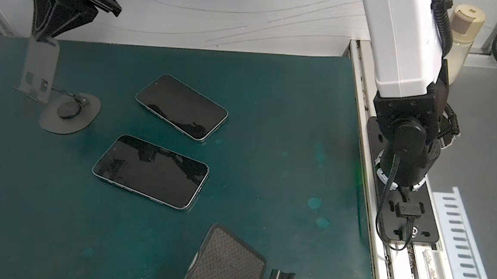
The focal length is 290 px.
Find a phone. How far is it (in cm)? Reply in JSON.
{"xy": [163, 175], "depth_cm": 39.3}
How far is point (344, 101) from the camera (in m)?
0.492
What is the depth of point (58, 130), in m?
0.431
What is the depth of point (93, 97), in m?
0.471
